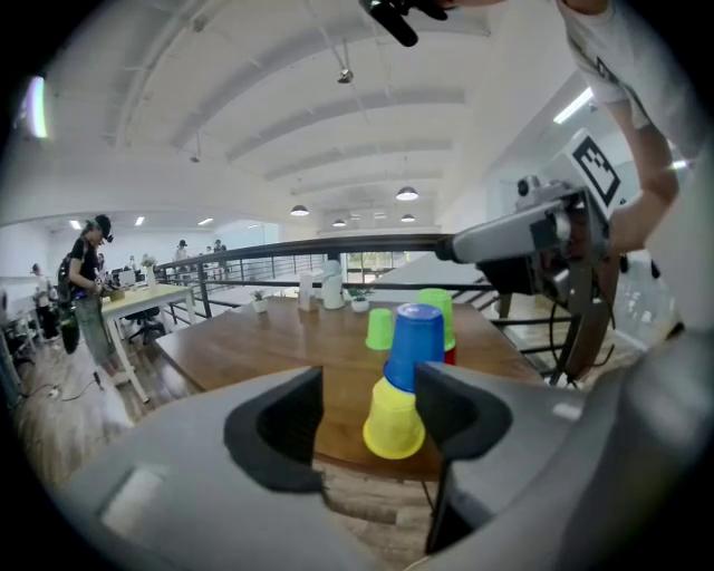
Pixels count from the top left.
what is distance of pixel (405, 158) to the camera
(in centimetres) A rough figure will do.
357cm or so.
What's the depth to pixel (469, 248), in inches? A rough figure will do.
It's roughly 4in from the lens.
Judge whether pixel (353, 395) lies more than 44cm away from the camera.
no
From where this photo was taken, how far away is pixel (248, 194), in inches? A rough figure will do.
About 149in from the camera.
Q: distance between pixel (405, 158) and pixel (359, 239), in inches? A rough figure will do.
Estimated: 165in.
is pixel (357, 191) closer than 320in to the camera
yes
